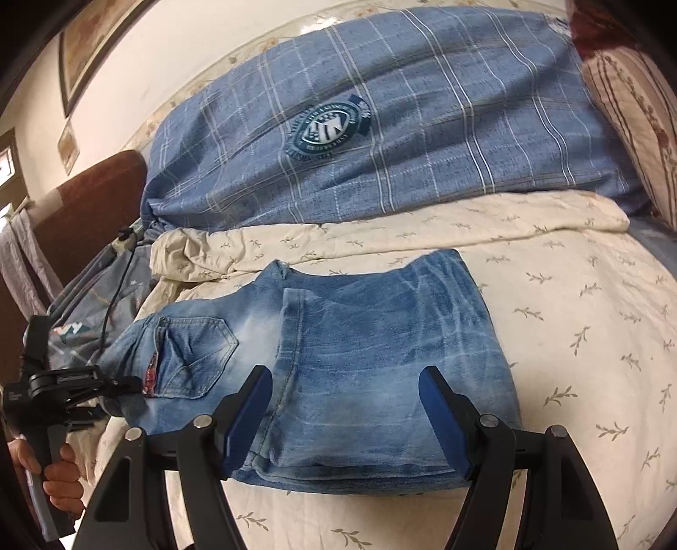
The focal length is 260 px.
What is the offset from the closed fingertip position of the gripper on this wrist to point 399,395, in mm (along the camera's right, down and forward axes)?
(35, 26, 27)

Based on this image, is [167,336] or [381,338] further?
[167,336]

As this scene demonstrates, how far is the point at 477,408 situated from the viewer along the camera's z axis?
0.120 metres

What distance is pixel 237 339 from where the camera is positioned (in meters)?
0.244

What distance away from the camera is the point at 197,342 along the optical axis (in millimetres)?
245

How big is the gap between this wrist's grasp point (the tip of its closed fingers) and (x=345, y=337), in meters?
0.070

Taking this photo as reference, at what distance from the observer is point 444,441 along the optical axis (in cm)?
7.8

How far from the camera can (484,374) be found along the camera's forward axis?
0.436 ft

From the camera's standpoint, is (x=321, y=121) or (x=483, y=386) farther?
(x=321, y=121)

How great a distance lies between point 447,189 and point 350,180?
0.154 meters

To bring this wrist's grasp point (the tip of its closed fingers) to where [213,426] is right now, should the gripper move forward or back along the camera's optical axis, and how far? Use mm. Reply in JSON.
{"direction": "back", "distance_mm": 60}

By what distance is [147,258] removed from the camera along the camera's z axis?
18.47 inches

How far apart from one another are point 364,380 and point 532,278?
180 millimetres

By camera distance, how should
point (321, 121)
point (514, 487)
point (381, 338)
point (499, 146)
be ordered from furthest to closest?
point (321, 121), point (499, 146), point (381, 338), point (514, 487)

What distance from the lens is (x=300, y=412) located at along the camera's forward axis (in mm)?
170

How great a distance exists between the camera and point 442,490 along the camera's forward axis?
109mm

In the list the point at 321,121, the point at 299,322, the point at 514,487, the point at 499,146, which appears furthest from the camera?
the point at 321,121

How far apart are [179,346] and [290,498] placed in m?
0.194

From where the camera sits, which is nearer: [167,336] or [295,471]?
[295,471]

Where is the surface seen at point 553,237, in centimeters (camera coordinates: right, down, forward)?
(23.3, -6.7, 21.3)

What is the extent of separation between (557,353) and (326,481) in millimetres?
177

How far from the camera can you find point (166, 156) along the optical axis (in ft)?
1.444

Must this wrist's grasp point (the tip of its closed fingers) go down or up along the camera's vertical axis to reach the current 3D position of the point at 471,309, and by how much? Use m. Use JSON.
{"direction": "up", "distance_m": 0.029}

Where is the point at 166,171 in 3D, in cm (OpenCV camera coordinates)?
(-41.7, -29.9, 45.3)

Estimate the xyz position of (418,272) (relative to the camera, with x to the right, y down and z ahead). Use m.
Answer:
(0.062, -0.021, 0.208)

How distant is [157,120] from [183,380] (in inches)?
42.07

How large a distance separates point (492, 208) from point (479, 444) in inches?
12.94
